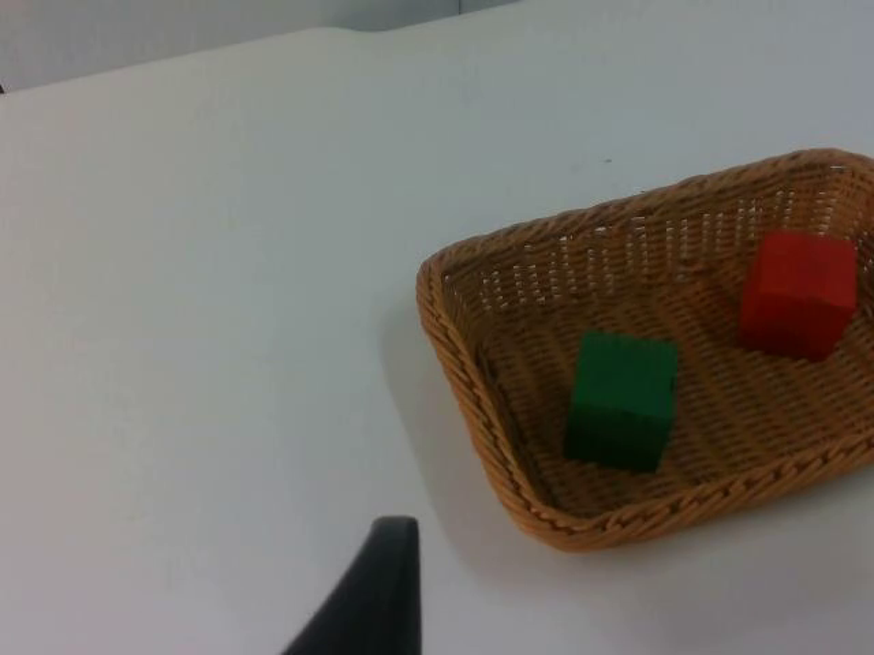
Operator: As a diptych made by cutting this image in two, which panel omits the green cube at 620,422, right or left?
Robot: Left
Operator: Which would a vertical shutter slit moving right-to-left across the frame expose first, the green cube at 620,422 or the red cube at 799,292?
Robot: The red cube
